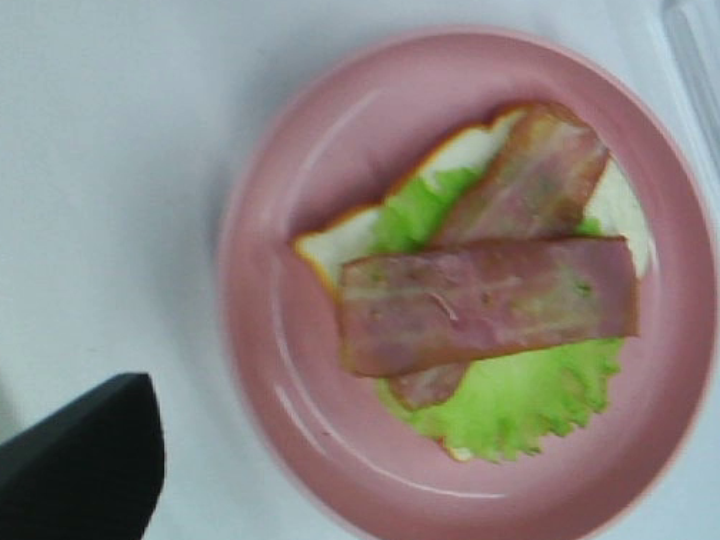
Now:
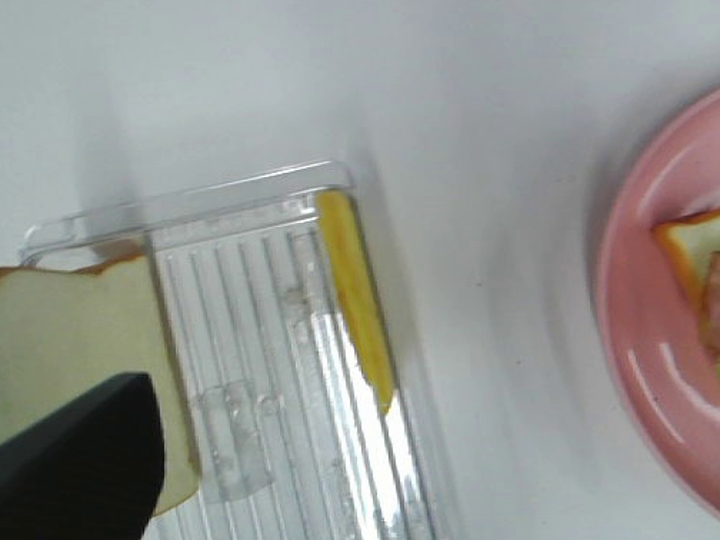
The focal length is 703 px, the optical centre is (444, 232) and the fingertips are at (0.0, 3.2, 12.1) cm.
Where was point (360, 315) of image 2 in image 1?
out of view
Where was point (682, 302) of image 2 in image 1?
[335, 319]
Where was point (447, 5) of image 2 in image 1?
out of view
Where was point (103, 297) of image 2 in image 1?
out of view
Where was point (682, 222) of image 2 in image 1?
[315, 229]
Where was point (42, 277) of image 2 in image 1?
out of view
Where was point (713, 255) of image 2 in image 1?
[343, 267]
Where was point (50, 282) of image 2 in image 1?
out of view
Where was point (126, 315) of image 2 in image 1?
out of view
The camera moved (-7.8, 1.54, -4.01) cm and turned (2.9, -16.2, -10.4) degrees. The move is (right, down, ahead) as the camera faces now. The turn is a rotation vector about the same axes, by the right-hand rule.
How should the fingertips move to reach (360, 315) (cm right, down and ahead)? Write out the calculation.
Match in image 1: out of view, so can't triangulate
Estimated depth: about 27.4 cm
Right of the camera = (x - centre x) * depth / focal length = (360 - 444) * 27.4 / 703 = -3.3 cm
Down from the camera = (y - centre y) * depth / focal length = (315 - 232) * 27.4 / 703 = 3.2 cm
From the fingertips = (right, down, depth) - fingertips = (-3.3, 3.2, 27.4) - (0.0, 3.2, 12.1) = (-3.3, 0.0, 15.3) cm
Between the fingers? no
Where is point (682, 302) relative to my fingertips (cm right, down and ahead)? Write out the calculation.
Match in image 1: (335, 319)
Lens distortion: small
Corrected for the turn = (335, 319) rotated by (-2.9, 16.2, 10.4) degrees = (517, 352)
Disparity in x = 517 - 682 = -165 px
Pixels from centre = 517 - 444 = 73 px
Depth = (focal length * move right - pixels from centre * move ahead) / disparity = (703 * (-7.8) - 73 * (-4.01)) / (-165) = (-5483.4 - (-292.73)) / (-165) = -5190.67 / (-165) = 31.5 cm
Right of the camera = (x - centre x) * depth / focal length = (682 - 444) * 31.5 / 703 = 10.7 cm
Down from the camera = (y - centre y) * depth / focal length = (302 - 232) * 31.5 / 703 = 3.1 cm
From the fingertips = (right, down, depth) - fingertips = (10.7, 3.1, 31.5) - (0.0, 3.2, 12.1) = (10.7, -0.1, 19.4) cm
Between the fingers? no
